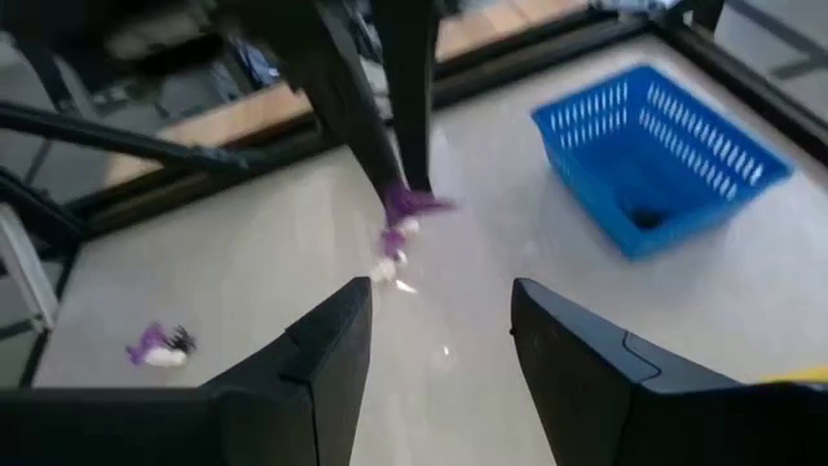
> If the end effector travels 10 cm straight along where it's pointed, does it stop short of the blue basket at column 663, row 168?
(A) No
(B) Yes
B
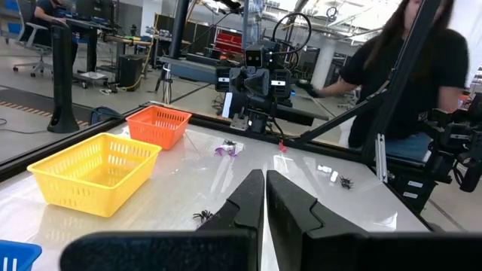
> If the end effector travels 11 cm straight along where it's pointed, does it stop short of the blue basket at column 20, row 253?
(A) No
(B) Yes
A
